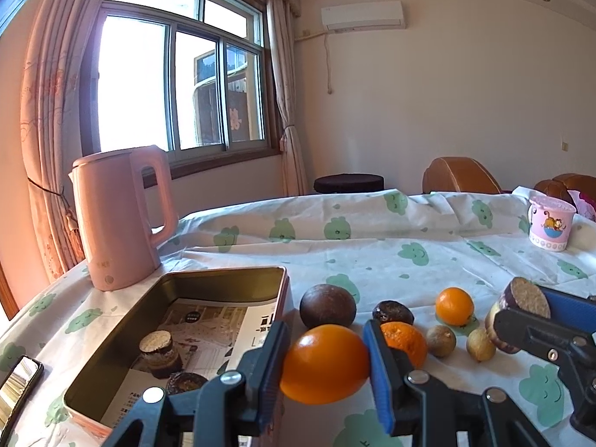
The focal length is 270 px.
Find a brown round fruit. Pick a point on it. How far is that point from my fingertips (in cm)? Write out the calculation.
Where the fingertips would meet: pixel (324, 329), depth ≈ 13.1 cm
Brown round fruit: pixel (328, 307), depth ≈ 21.4 cm
Ahead = object depth − fingertip depth = 21.4 − 13.1 = 8.3 cm
Right of the fingertips ≈ 0.3 cm
Down from the fingertips ≈ 0.3 cm
Total distance = √(ahead² + right² + down²) = √(8.3² + 0.3² + 0.3²) = 8.3 cm
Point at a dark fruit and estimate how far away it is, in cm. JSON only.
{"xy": [392, 311], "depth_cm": 22.3}
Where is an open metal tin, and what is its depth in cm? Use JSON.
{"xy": [228, 278], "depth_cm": 26.9}
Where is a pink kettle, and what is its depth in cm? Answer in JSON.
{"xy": [116, 220], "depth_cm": 30.7}
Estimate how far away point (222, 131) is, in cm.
164.5
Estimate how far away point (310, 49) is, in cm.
205.1
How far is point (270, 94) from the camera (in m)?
2.018
